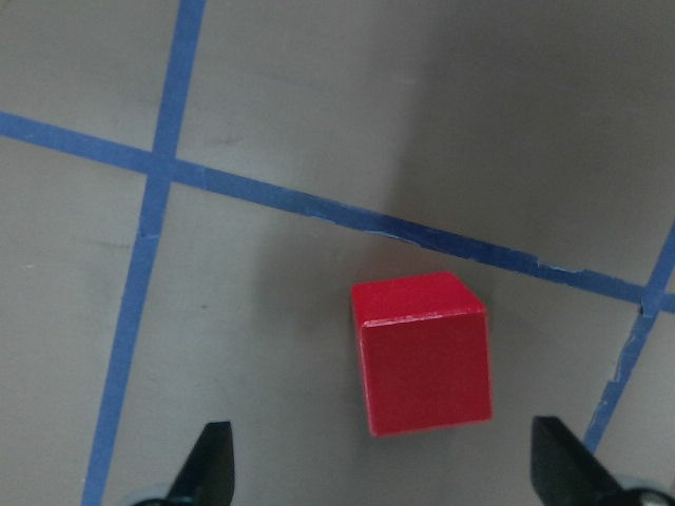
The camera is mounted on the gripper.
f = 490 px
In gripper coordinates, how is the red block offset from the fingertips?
Estimate: 15 millimetres right, 33 millimetres up and 9 millimetres forward.

